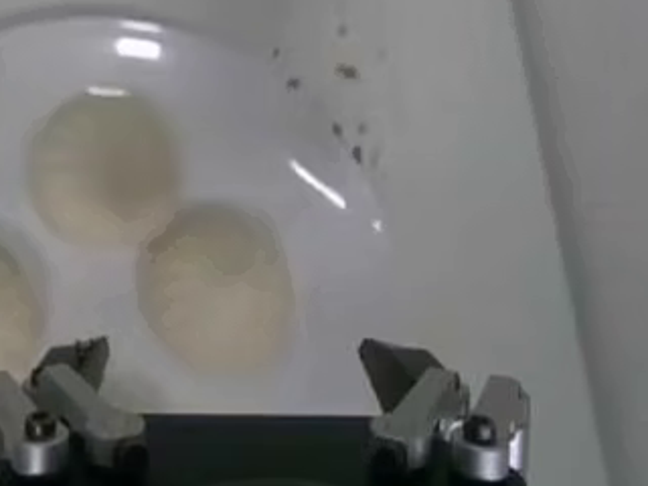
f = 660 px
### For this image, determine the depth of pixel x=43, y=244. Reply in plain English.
Around 32.1 centimeters.

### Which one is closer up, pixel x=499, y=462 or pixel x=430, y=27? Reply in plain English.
That's pixel x=499, y=462.

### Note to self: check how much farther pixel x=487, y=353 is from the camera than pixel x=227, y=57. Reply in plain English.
Looks like 6.2 centimeters.

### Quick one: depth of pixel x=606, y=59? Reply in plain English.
Somewhere near 47.8 centimeters.

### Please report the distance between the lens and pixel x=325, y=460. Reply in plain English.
Depth: 15.5 centimeters.

